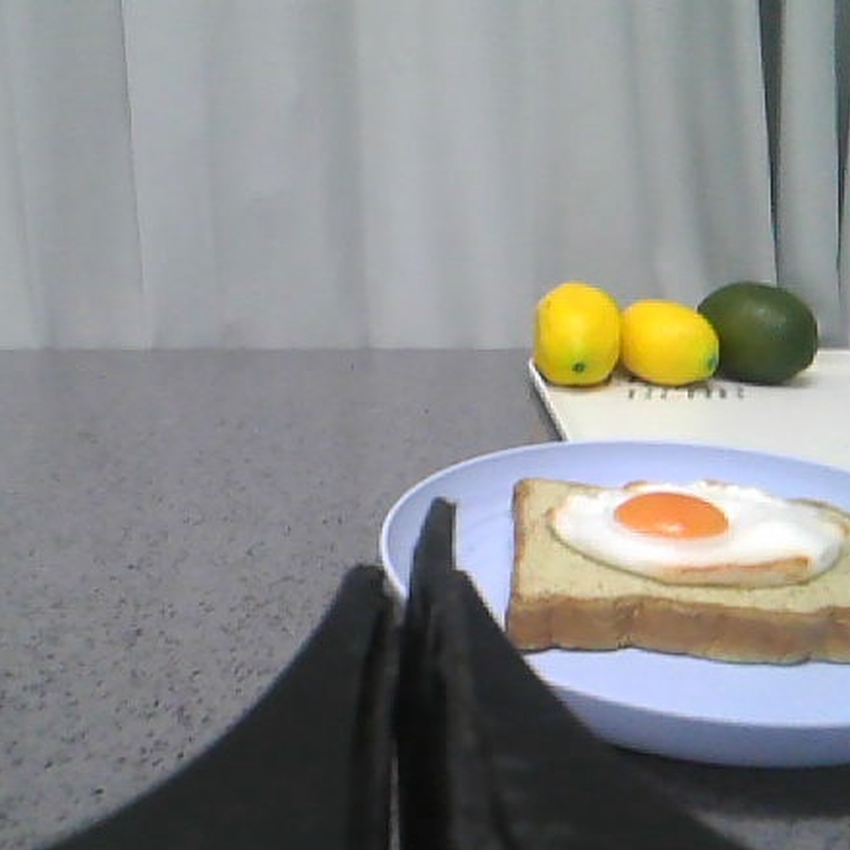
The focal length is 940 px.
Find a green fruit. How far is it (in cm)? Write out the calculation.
Location: (765, 327)
Edge pixels: (747, 282), (778, 382)
Size in the image = √((778 − 747)² + (382 − 282)²) = 105 px
Actual size ≈ 7.3 cm
Depth = focal length × actual size ÷ size in the image = 940 × 7.3 ÷ 105 = 65.4 cm
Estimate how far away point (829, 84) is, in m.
0.74
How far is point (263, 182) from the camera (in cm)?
75.4
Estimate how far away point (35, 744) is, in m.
0.28
